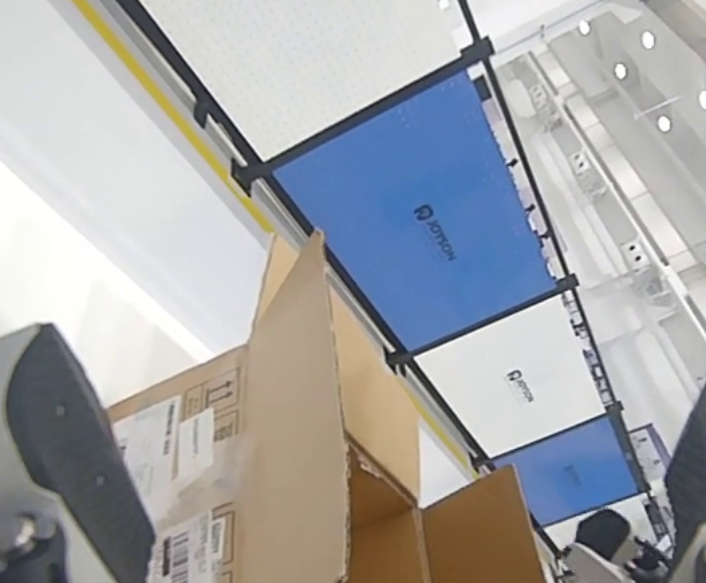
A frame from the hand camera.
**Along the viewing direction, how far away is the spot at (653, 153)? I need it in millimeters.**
Somewhere near 7425 millimeters.

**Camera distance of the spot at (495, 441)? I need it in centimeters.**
458.6 centimeters, roughly.

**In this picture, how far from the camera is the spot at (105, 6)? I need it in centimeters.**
240.9 centimeters.

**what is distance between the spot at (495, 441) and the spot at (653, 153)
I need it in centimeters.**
Just about 463.2 centimeters.

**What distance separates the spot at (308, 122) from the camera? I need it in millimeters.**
Maybe 2790 millimeters.

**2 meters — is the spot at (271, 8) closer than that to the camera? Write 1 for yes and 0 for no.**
0

